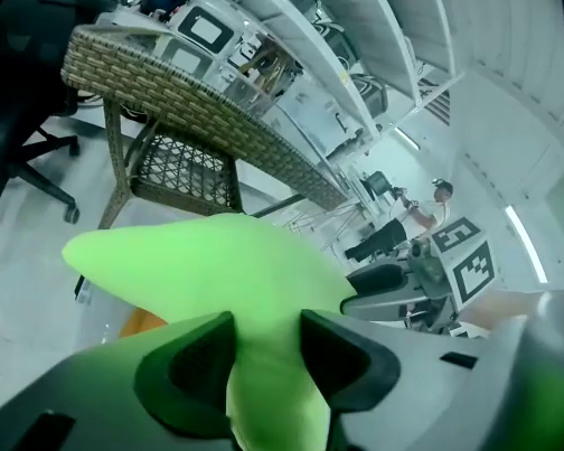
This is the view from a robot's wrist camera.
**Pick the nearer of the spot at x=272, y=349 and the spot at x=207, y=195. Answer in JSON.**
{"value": "spot at x=272, y=349"}

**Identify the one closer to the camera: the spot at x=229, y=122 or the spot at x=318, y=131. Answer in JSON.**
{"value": "spot at x=229, y=122"}

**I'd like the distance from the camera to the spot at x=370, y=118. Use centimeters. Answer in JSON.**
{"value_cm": 91.5}

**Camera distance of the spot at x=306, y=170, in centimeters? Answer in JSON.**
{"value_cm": 31.3}

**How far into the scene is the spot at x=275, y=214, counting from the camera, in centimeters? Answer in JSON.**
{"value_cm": 148.6}

